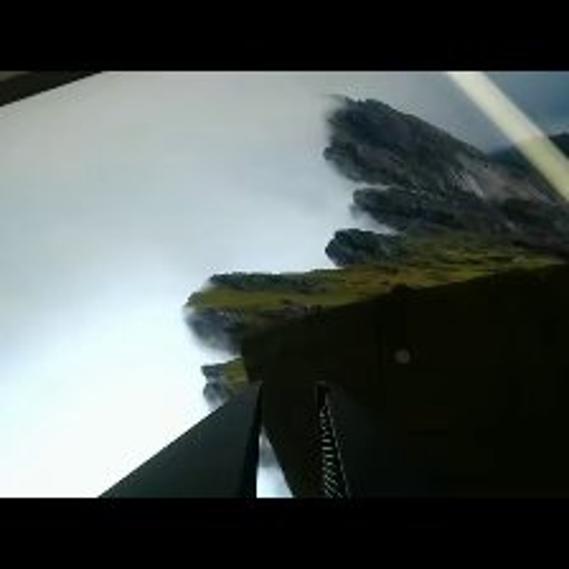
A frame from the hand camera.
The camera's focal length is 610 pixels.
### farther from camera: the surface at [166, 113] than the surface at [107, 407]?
Yes

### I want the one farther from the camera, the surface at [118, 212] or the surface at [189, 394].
surface at [118, 212]

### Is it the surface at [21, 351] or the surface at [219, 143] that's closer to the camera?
surface at [21, 351]

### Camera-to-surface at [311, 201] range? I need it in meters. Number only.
0.555

